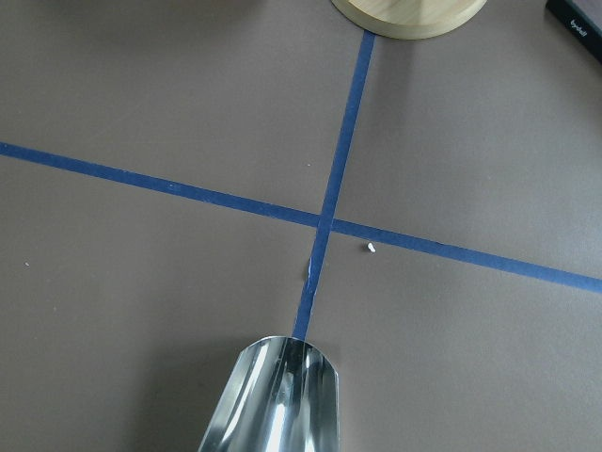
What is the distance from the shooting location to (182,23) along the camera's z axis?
1.157ft

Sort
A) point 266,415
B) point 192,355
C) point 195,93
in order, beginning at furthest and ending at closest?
point 195,93 > point 192,355 > point 266,415

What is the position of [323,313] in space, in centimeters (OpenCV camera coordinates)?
(1.6, 6.6, 32.7)

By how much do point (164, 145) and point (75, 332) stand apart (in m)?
0.157

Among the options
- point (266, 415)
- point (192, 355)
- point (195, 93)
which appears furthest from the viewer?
point (195, 93)

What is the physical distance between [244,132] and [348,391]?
212 mm

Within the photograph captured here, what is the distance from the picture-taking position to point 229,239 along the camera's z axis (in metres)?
0.333

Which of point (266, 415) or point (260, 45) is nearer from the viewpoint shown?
point (266, 415)

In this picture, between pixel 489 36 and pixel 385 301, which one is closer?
pixel 385 301

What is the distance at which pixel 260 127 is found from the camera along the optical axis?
1.124ft

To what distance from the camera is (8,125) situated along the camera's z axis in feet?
1.131

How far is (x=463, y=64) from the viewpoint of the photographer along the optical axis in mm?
347

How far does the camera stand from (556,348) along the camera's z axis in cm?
32.2

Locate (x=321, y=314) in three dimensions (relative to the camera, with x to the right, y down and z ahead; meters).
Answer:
(0.014, 0.068, 0.326)

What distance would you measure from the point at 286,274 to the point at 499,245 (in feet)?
0.537

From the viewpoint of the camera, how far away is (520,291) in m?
0.327

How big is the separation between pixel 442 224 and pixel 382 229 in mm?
46

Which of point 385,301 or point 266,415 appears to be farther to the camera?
point 385,301

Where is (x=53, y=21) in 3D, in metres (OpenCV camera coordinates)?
(-0.204, -0.166, 0.354)

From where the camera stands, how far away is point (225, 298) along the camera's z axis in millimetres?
329

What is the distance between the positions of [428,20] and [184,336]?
0.307m

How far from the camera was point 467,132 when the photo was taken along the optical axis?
0.341m

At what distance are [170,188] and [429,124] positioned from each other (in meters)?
0.208
